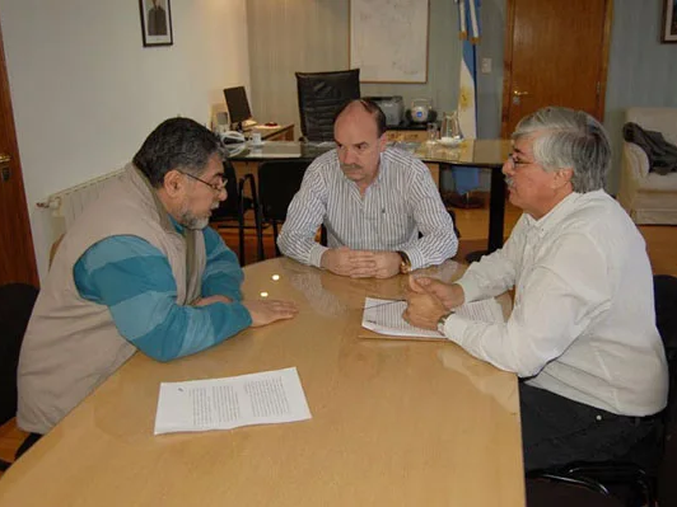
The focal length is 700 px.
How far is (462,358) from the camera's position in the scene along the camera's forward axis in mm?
1654

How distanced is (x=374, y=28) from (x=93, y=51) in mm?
3349

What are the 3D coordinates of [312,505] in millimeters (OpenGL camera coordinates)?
(-42, -403, -1124)

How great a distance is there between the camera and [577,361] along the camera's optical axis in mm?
1742

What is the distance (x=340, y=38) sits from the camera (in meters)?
6.98

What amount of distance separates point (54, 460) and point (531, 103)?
6.35 metres

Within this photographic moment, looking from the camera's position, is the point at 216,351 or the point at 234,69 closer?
the point at 216,351

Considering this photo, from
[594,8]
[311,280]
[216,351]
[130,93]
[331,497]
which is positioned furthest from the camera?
[594,8]

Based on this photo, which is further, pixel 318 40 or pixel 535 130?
pixel 318 40

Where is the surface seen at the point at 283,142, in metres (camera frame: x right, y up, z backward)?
(-0.42, 0.84, -5.32)

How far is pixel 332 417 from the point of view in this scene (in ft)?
4.57

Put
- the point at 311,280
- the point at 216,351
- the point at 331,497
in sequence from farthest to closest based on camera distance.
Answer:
1. the point at 311,280
2. the point at 216,351
3. the point at 331,497

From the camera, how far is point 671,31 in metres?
6.44

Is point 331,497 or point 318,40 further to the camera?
point 318,40

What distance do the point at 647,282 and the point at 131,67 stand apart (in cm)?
391

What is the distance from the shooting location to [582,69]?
6646mm

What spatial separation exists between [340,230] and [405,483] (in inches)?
62.5

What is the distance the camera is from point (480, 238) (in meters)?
5.60

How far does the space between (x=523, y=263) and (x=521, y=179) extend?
0.23m

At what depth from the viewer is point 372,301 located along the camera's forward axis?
6.63ft

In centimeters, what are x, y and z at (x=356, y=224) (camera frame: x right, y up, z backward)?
(7, 11, -266)

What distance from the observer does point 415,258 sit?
2.32 m

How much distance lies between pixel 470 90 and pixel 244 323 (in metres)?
5.26
